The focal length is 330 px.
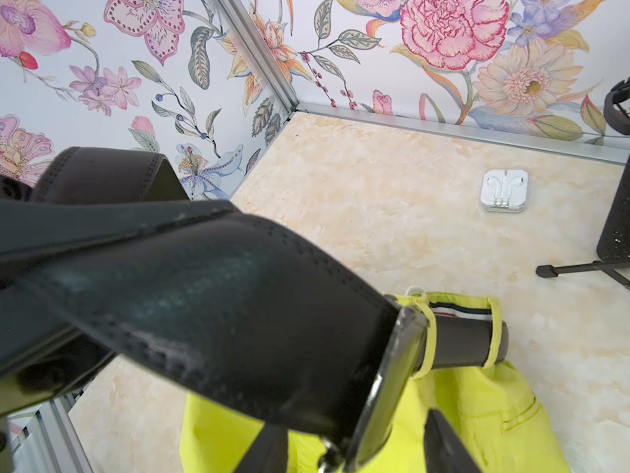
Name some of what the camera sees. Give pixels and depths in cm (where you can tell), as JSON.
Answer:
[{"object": "earbud case", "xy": [504, 191], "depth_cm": 42.2}, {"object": "buckle", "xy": [387, 391]}, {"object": "belt", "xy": [224, 308]}]

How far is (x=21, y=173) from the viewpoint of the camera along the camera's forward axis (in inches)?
22.73

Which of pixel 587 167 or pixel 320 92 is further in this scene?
pixel 320 92

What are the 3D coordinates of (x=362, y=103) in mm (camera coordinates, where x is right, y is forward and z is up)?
(100, 676, 252)

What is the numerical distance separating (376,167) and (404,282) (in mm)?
216

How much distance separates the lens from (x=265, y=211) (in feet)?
2.178

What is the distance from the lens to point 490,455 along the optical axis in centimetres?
27.6

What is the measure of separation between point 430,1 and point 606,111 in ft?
0.910

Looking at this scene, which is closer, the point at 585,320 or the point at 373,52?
the point at 585,320

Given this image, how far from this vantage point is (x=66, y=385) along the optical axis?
0.353ft

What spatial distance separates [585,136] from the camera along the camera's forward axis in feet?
1.390

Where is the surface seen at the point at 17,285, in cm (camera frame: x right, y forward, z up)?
(-5.9, 7.4, -0.9)

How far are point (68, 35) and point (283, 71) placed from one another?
377 mm

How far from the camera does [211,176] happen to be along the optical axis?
79.0cm

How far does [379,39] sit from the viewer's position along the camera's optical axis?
0.525 metres

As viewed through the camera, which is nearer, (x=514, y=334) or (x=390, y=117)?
(x=514, y=334)

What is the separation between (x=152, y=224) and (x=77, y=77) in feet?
2.133

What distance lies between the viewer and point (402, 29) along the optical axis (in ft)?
1.585
